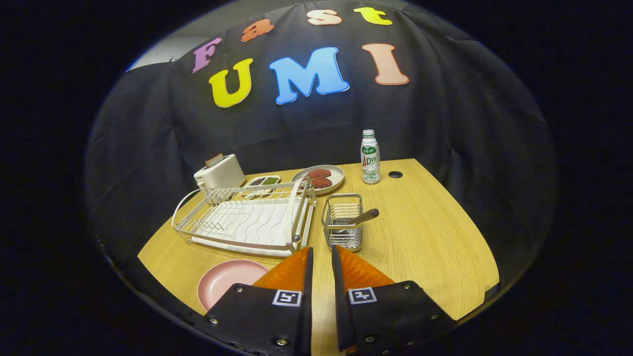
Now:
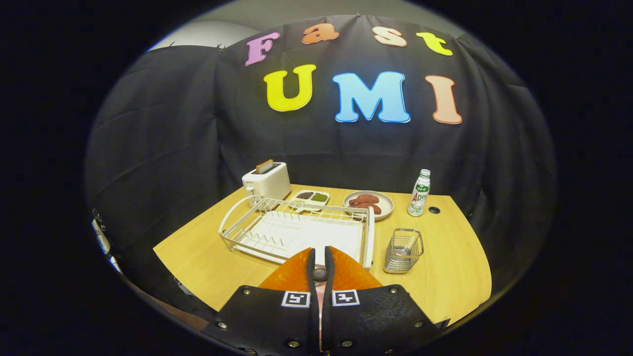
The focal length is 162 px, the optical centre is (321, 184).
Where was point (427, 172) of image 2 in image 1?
[370, 131]
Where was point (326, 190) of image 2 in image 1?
[278, 173]
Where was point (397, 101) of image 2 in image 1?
[333, 72]
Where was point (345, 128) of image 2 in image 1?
[287, 109]
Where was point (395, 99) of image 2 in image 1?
[331, 71]
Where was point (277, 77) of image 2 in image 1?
[219, 77]
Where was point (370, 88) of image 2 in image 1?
[304, 66]
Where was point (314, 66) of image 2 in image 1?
[251, 59]
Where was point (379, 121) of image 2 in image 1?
[318, 95]
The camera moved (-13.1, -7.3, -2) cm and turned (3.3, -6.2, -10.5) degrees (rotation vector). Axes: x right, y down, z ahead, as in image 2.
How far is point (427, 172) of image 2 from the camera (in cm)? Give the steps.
Same point in image 1: (370, 131)
Lens distortion: too large to triangulate
Estimated depth ≈ 46.4 cm
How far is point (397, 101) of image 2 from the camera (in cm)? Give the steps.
Same point in image 1: (333, 72)
Lens distortion: too large to triangulate
Estimated depth ≈ 57.6 cm
